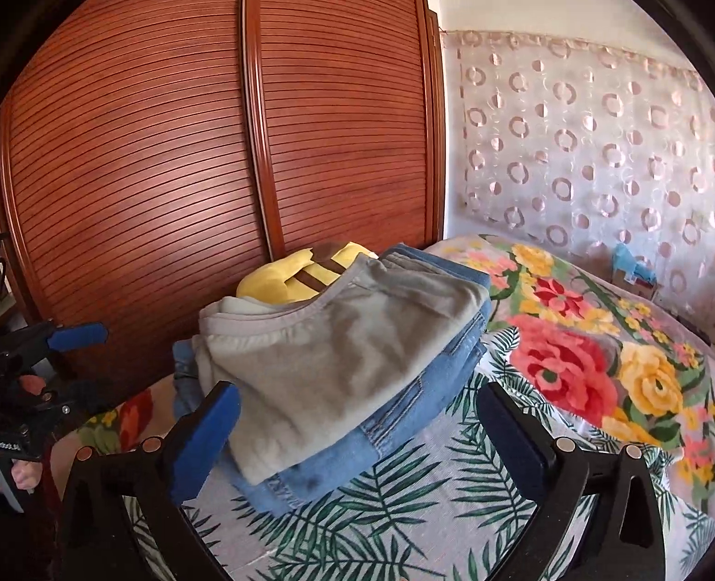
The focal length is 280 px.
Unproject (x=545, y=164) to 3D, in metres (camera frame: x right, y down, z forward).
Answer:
(1.192, -0.823, 1.569)

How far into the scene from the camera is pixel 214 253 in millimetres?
708

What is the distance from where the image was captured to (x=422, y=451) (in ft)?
0.772

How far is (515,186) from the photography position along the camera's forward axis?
1.823m

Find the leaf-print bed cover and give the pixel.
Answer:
(407, 519)

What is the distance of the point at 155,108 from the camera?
471mm

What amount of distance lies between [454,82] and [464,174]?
726 mm

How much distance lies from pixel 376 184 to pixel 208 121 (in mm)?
630

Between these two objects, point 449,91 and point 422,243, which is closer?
point 422,243

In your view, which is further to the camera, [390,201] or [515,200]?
[515,200]

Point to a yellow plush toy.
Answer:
[287,280]

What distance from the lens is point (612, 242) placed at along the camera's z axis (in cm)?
138.4

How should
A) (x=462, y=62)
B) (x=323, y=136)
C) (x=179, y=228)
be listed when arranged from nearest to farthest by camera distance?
(x=179, y=228), (x=323, y=136), (x=462, y=62)

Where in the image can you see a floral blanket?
(567, 358)

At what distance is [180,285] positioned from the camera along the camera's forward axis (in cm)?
66.5

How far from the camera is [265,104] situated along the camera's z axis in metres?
0.678

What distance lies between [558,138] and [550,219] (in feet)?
1.793

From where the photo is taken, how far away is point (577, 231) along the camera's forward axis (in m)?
1.564

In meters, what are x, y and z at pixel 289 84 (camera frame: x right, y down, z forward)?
(-0.185, -0.577, 0.700)

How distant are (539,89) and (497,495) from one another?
6.832 feet
